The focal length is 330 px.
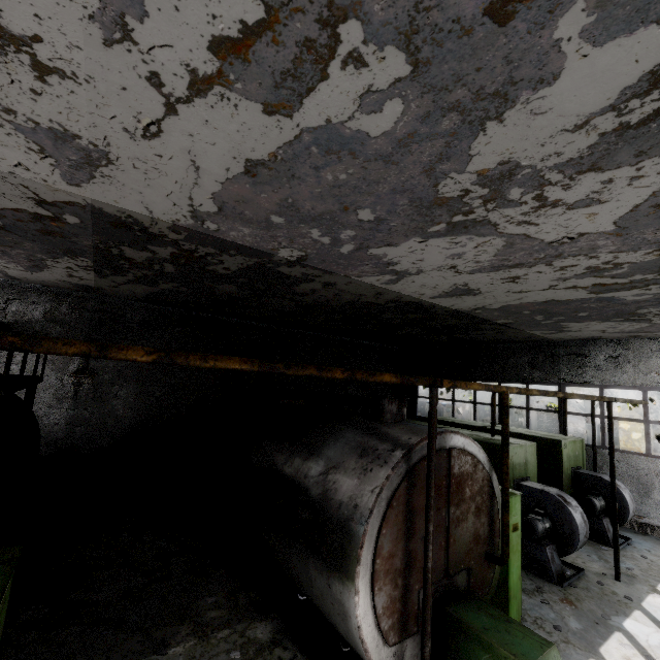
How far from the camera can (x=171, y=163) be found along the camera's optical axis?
161 inches

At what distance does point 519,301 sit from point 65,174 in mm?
9857

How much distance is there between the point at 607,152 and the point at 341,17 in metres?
2.94

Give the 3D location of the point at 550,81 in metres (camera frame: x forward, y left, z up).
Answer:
(2.64, -1.76, 1.98)

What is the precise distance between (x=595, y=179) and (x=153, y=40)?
4.60 m

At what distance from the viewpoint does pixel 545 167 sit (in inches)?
143

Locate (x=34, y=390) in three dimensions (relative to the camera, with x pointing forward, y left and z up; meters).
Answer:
(6.15, 5.50, -1.12)

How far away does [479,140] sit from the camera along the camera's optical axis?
3.32 meters

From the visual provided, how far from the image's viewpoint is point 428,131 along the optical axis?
3.25 meters

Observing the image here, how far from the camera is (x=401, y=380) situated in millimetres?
4363

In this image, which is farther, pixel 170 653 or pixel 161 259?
pixel 161 259

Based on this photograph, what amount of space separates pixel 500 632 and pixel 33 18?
26.1 feet

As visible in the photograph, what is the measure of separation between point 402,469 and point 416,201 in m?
3.82

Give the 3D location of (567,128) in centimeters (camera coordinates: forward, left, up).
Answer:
(308, -222, 188)

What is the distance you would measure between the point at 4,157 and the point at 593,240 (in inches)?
331

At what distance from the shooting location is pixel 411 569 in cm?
473

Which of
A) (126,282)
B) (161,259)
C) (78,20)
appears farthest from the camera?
(126,282)

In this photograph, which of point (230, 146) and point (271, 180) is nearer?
point (230, 146)

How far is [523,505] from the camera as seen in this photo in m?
9.27

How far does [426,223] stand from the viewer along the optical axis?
5.06 meters

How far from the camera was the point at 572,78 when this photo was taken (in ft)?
8.54

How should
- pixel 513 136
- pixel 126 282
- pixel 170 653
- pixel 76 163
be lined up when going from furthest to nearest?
1. pixel 126 282
2. pixel 170 653
3. pixel 76 163
4. pixel 513 136
